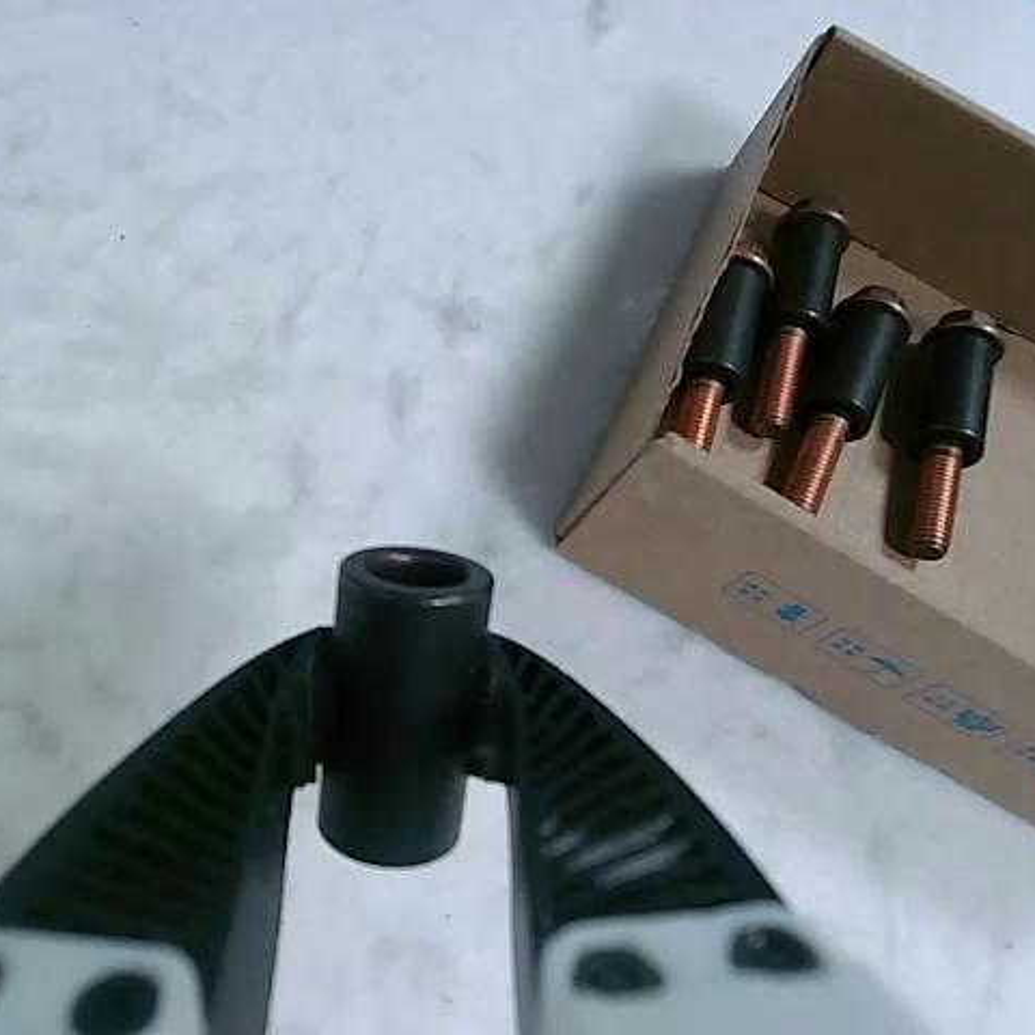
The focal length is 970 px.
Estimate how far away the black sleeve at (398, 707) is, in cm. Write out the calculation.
True size ≈ 2.5 cm
Endpoints: (315, 707), (512, 707)
Size in pixels = 512 − 315 = 197 px
Depth = focal length × true size / size in pixels = 970 × 2.5 / 197 = 12.3 cm
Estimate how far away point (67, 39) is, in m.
0.267
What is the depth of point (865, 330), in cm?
24.3
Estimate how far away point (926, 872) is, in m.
0.208
